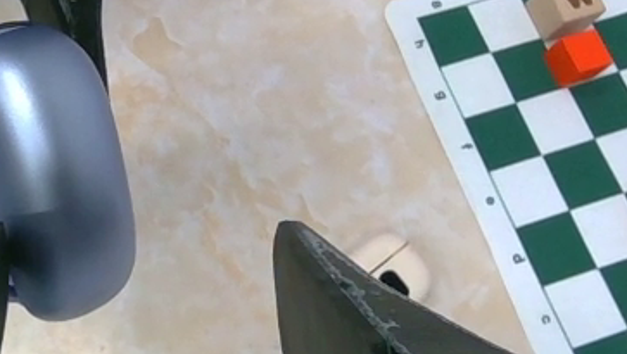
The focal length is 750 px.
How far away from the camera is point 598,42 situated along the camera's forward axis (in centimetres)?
50.5

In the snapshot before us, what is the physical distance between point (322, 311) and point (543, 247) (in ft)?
1.31

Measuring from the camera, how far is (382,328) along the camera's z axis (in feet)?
0.31

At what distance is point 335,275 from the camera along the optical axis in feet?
0.38

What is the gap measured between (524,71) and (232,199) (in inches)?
8.27

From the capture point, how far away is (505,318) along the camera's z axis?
472 millimetres

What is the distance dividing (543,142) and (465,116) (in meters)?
0.05

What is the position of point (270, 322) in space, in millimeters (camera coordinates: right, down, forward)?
(-27, 84, 446)

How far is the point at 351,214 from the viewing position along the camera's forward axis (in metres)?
0.47

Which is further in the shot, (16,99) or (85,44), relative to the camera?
(85,44)

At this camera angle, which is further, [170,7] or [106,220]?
[170,7]

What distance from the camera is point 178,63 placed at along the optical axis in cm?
47.9

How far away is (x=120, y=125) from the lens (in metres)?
0.46

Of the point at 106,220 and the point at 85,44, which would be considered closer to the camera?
the point at 106,220

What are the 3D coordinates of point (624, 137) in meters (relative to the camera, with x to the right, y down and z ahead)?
(0.192, -0.026, 0.518)

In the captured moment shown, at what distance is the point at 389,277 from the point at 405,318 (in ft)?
1.13

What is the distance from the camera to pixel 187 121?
0.47 meters

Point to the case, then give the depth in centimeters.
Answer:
(47, 168), 14.1 centimeters
